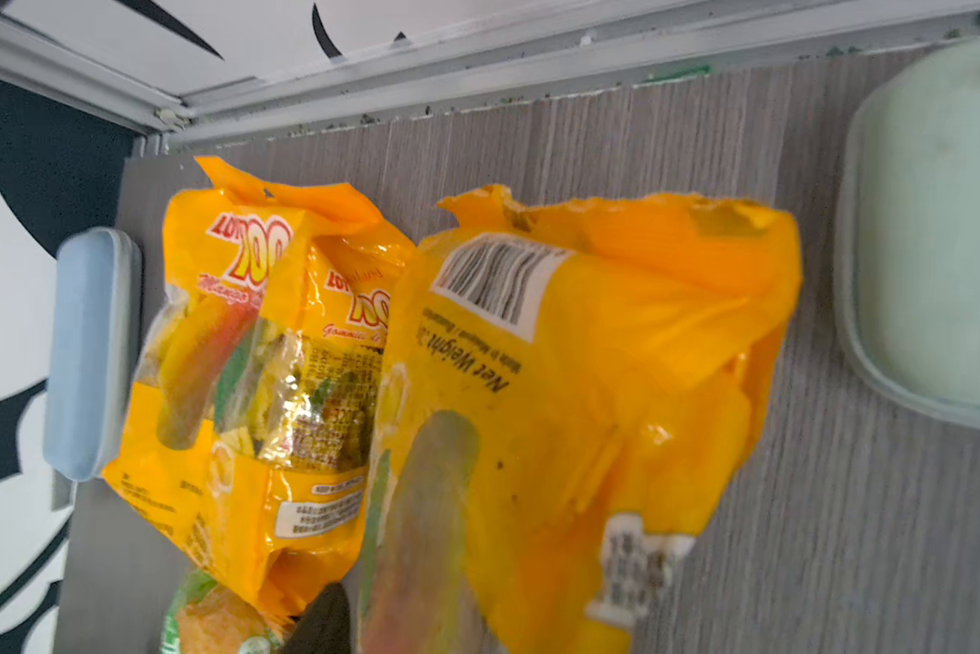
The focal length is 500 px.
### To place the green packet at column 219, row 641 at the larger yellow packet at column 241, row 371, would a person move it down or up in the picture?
Up.

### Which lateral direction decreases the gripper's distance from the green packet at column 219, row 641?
Left.

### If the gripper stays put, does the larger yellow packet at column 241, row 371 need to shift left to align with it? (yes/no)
No.

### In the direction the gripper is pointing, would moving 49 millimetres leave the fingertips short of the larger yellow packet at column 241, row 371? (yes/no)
Yes.

